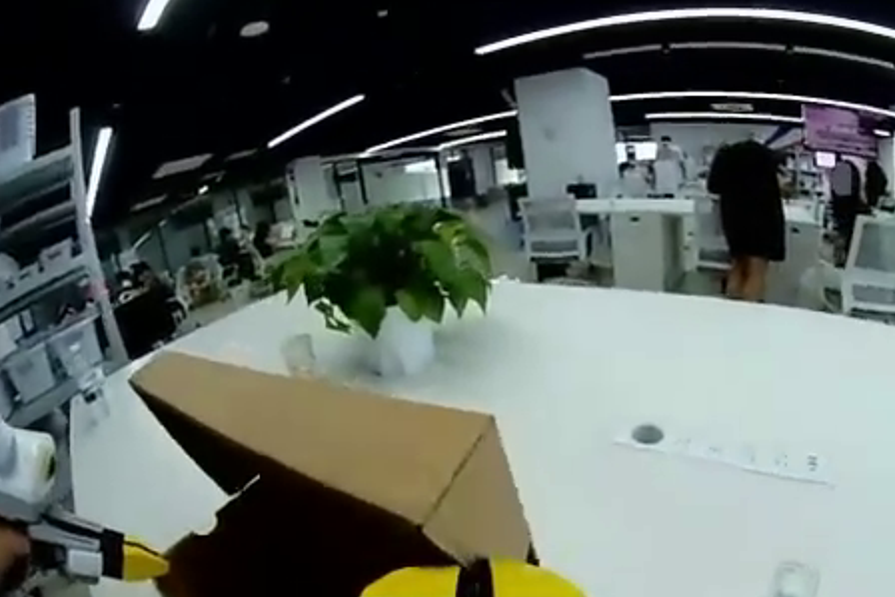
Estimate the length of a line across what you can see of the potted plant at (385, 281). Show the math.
Physical size ≈ 28.9 cm
Edge pixels: (336, 328), (458, 214)
Apparent size = √((458 - 336)² + (328 - 214)²) = 167 px
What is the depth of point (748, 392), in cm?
51.5
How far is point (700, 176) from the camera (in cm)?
527.2
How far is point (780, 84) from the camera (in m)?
3.858
